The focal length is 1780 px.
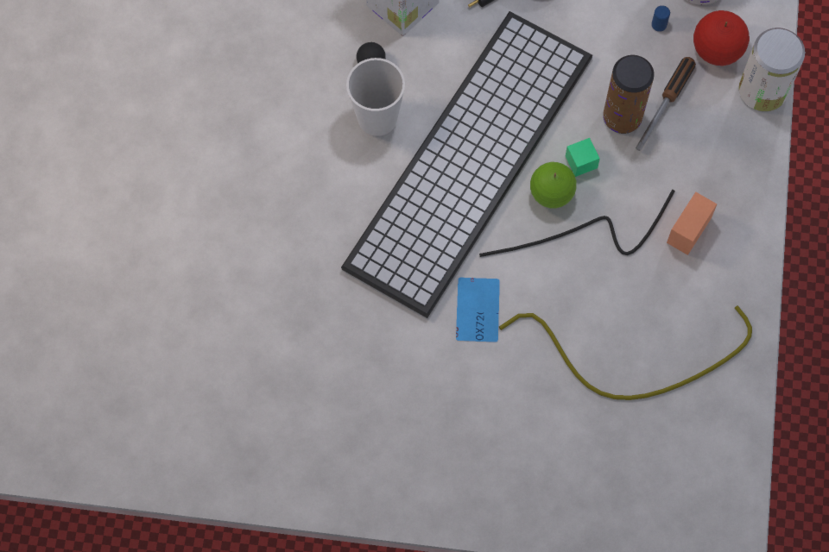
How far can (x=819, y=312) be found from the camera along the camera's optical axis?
3.25 meters

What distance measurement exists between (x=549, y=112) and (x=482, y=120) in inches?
3.58

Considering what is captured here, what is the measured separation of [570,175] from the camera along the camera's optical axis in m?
2.30

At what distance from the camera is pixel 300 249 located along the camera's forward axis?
7.602ft

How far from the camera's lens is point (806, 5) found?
136.48 inches

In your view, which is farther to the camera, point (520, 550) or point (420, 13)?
point (420, 13)

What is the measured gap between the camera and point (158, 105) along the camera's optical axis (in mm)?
2388

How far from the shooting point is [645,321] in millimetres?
2281

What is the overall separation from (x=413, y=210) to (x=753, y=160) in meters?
0.46

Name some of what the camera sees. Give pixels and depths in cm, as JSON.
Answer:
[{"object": "can", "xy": [628, 93], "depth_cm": 225.3}]

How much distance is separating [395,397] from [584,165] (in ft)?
1.29

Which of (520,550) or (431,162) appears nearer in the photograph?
(520,550)

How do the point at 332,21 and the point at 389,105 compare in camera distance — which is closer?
the point at 389,105

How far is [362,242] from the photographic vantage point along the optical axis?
2.31 meters

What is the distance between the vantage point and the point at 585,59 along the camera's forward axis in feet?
7.85

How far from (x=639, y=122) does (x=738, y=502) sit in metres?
0.52

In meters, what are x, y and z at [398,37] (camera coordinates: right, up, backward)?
(-0.022, 0.325, -2.421)

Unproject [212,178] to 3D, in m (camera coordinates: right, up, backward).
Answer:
(-0.267, 0.130, -2.352)
